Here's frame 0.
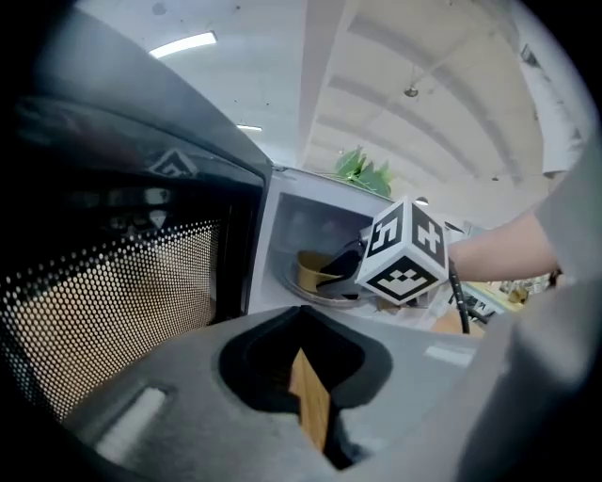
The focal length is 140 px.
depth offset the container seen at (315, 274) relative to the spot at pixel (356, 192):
0.07 meters
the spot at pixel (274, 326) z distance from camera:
0.07 meters
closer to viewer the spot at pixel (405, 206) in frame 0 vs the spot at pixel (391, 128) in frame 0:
the spot at pixel (405, 206) in frame 0
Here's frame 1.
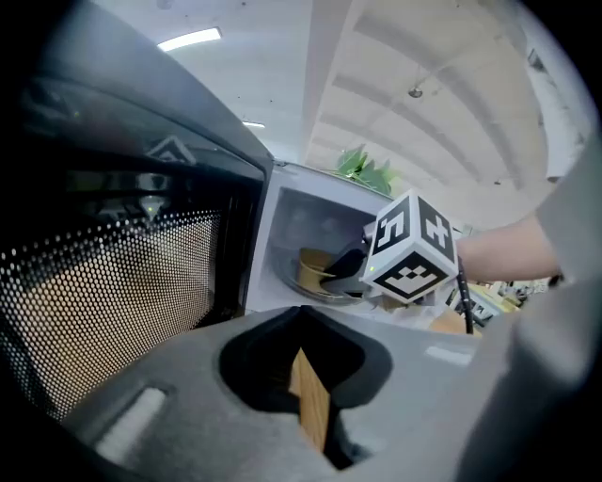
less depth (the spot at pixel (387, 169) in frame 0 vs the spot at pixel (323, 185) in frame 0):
the spot at pixel (323, 185) in frame 0
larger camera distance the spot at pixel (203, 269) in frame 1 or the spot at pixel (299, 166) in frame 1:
the spot at pixel (299, 166) in frame 1
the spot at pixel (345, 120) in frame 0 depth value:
2.99 meters
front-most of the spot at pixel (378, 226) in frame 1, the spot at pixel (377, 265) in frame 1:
the spot at pixel (377, 265) in frame 1
